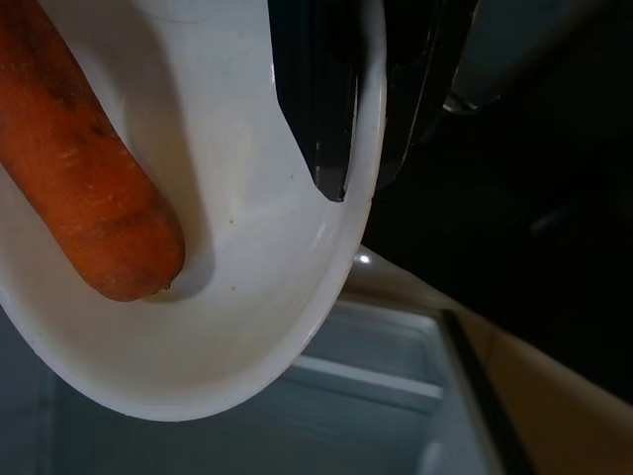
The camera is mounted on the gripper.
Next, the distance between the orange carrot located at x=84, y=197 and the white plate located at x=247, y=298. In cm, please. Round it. 6 cm
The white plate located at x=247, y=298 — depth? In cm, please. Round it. 13 cm
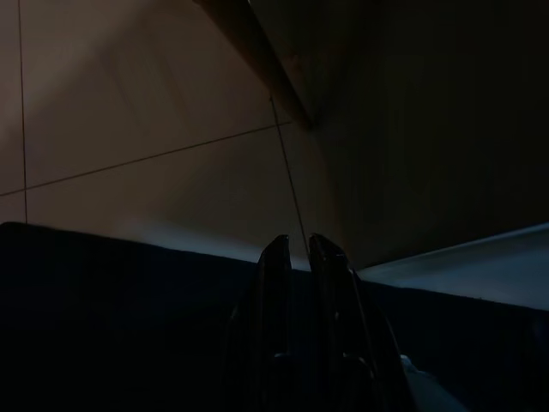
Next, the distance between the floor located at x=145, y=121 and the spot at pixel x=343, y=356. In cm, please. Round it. 80 cm
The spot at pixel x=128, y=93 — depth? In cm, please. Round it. 79 cm
